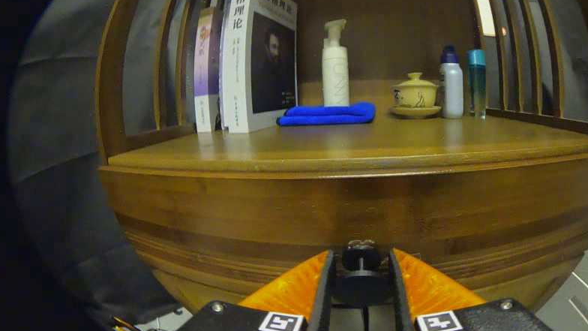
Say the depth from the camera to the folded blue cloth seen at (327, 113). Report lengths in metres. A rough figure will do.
0.34 m
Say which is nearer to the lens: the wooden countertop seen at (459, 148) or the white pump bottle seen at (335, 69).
the wooden countertop
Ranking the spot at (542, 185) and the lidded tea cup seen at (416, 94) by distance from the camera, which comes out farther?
the lidded tea cup seen at (416, 94)
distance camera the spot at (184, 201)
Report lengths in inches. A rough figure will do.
7 in
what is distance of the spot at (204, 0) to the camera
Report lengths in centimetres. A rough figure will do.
31 cm
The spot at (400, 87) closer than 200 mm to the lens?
no
